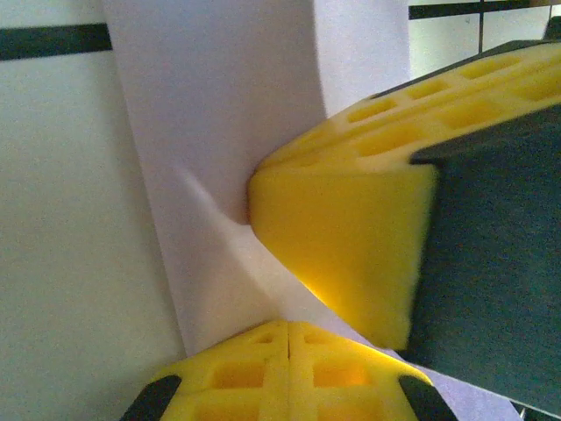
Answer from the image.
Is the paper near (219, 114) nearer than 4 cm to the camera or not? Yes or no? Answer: no
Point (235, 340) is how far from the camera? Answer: 7.9 cm
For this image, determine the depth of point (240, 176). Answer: 7.6 cm
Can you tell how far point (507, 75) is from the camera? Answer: 6.0 cm
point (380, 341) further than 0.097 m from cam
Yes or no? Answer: no
